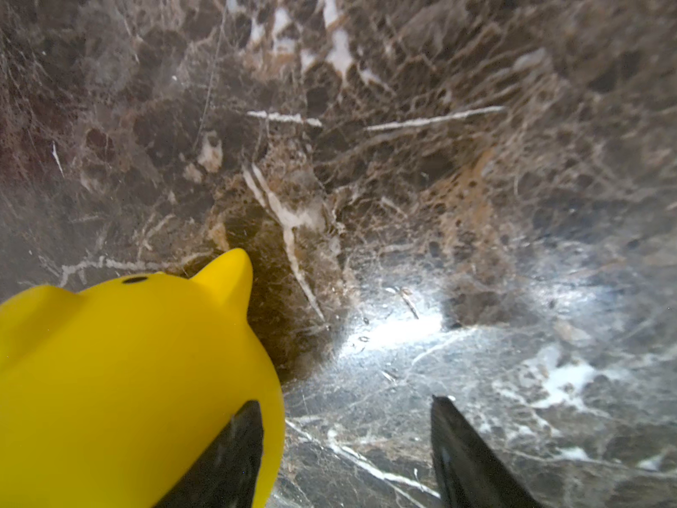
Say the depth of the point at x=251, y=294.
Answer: Approx. 5.7 in.
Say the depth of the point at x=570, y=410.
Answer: Approx. 4.1 in.
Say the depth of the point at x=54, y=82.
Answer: Approx. 5.5 in.
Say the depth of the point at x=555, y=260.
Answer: Approx. 3.5 in.
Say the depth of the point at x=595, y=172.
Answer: Approx. 3.0 in.
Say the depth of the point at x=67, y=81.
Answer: Approx. 5.4 in.
